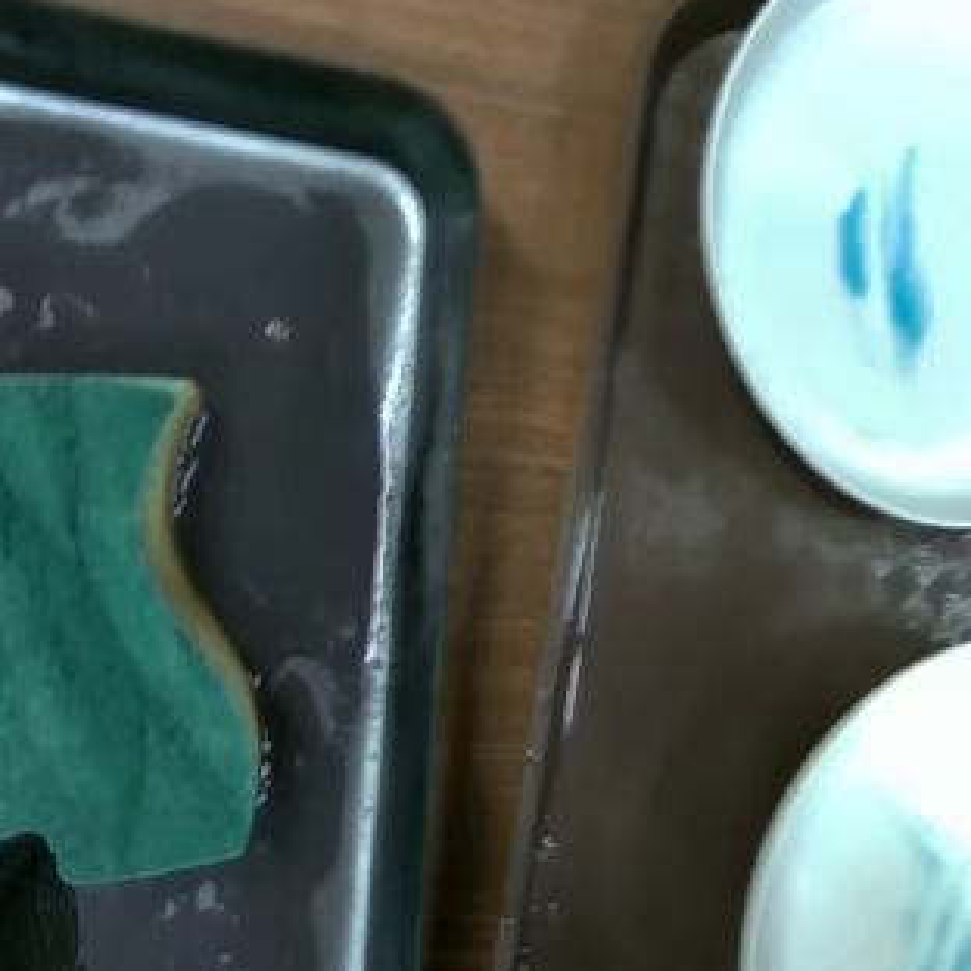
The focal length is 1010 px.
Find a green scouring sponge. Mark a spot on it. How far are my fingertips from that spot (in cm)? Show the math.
Where the fingertips would meet: at (566, 889), depth ≈ 9.5 cm
Green scouring sponge: at (17, 468), depth ≈ 22.5 cm
Ahead = object depth - fingertip depth = 22.5 - 9.5 = 13.0 cm
Right of the fingertips ≈ -12.4 cm
Down from the fingertips ≈ -4.8 cm
Total distance = √(ahead² + right² + down²) = √(13.0² + (-12.4)² + (-4.8)²) = 18.6 cm
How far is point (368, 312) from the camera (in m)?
0.271
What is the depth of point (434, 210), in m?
0.276
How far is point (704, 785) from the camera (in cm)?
30.2
